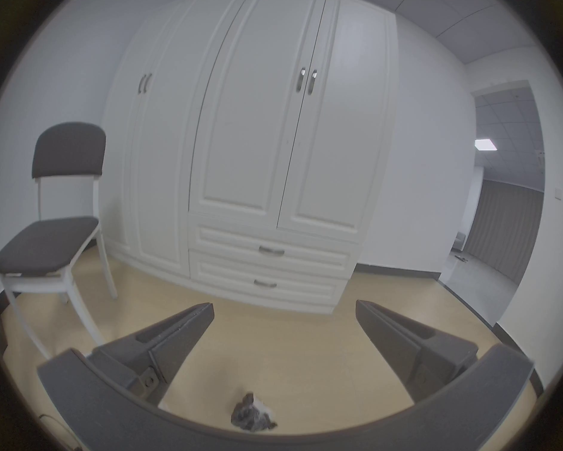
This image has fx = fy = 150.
The distance between the lens and the point at (245, 208) is 62.0 centimeters.
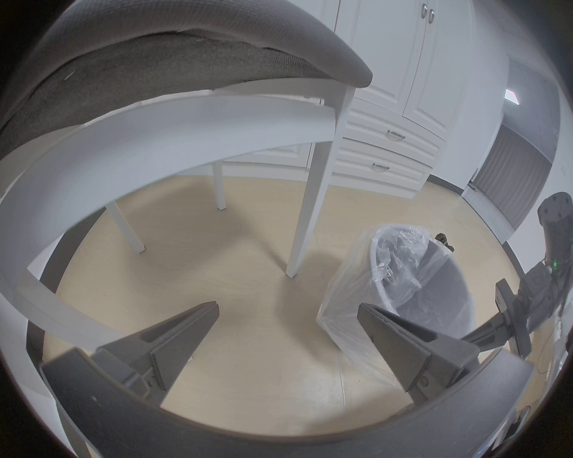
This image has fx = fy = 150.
The distance between the lens and the point at (188, 332) is 6.0 centimeters.
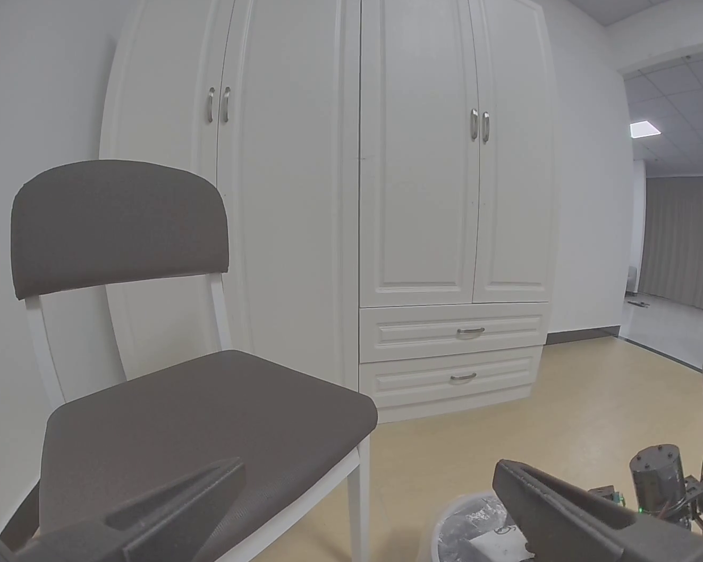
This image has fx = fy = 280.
The distance between the lens and the point at (455, 218) is 85.2 centimeters.
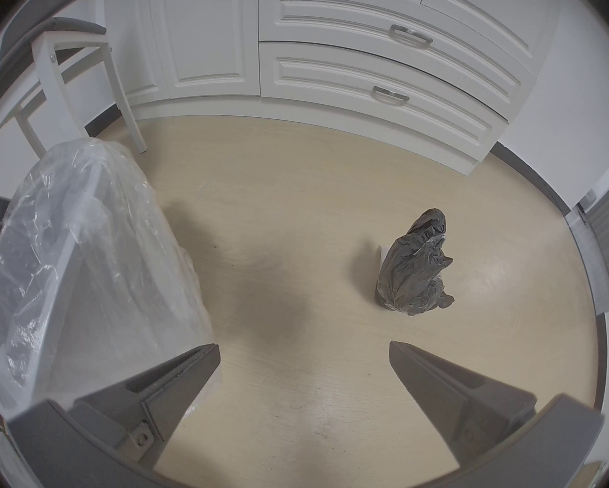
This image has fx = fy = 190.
The distance between the lens and the point at (353, 106) is 49.7 centimeters.
